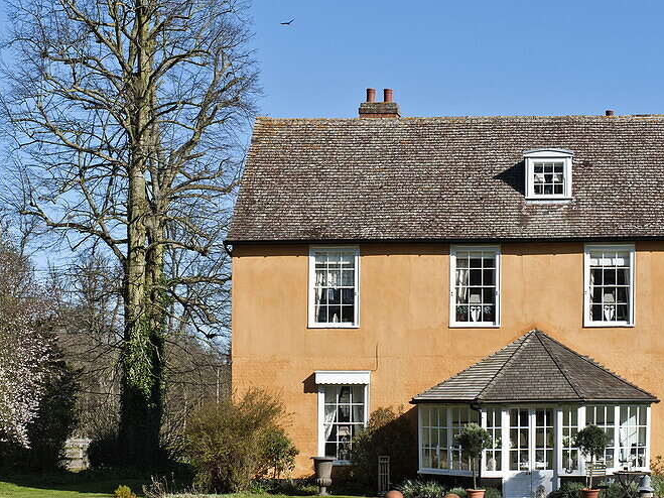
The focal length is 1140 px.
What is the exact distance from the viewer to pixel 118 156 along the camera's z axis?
1334 inches

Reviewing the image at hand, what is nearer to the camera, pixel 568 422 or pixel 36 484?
pixel 568 422

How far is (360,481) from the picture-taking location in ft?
87.2

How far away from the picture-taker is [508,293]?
27784 mm

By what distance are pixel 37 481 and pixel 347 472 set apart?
974 centimetres

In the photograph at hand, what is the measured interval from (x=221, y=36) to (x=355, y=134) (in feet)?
21.7

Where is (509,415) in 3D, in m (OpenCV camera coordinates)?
(3.88, 3.65, 24.91)

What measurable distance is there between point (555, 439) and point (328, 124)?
36.2 feet

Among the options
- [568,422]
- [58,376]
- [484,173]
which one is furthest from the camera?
[58,376]

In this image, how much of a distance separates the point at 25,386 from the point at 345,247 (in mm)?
10320

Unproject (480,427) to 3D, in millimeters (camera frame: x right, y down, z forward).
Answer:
(3190, 3851, 24545)

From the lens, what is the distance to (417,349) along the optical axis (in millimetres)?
27766

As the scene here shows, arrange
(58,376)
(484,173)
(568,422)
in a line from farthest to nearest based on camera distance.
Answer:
(58,376) > (484,173) > (568,422)

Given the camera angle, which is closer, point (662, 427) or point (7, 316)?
point (662, 427)

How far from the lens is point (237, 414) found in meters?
26.1

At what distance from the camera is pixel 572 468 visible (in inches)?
969

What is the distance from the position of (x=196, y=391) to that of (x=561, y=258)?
21863mm

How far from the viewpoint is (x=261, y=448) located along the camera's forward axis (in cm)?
2665

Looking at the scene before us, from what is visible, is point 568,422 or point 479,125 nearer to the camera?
point 568,422

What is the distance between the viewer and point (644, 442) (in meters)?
26.0

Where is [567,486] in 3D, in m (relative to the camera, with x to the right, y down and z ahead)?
(4.91, 4.94, 23.71)

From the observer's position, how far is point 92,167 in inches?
1329

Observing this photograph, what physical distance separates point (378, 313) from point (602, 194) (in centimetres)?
636
